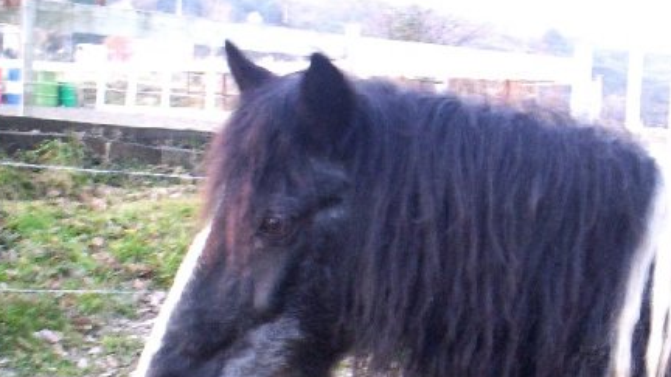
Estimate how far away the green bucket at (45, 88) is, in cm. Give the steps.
Endpoints: (46, 70), (46, 107)
Physical size ≈ 37.3 cm
Apparent size = 107 - 70 = 37 px
Focal length ≈ 860 px
Distance from the camera = focal length · physical size / apparent size = 860 · 37.3 / 37 = 867.0 cm
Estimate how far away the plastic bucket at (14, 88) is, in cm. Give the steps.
Endpoints: (14, 67), (11, 105)
Physical size ≈ 40.3 cm
Apparent size = √((14 - 11)² + (105 - 67)²) = 38 px
Distance from the camera = focal length · physical size / apparent size = 860 · 40.3 / 38 = 912.1 cm
